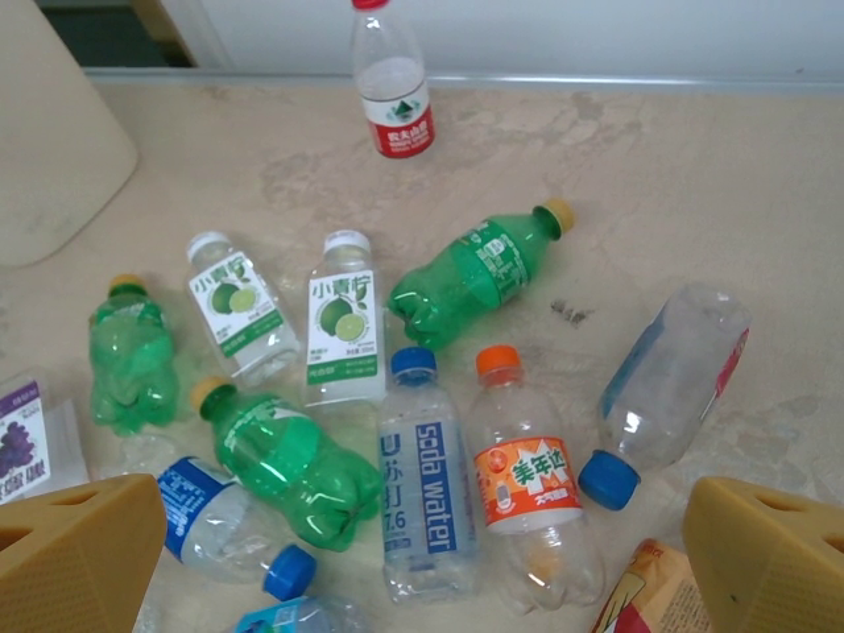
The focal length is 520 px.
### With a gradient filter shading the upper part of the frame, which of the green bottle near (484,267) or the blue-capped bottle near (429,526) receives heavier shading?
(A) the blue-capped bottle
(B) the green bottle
B

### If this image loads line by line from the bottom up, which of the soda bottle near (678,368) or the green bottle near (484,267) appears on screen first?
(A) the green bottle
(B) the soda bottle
B

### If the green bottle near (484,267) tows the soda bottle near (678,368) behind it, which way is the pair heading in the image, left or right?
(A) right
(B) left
B

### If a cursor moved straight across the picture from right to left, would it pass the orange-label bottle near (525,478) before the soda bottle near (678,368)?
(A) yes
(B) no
B

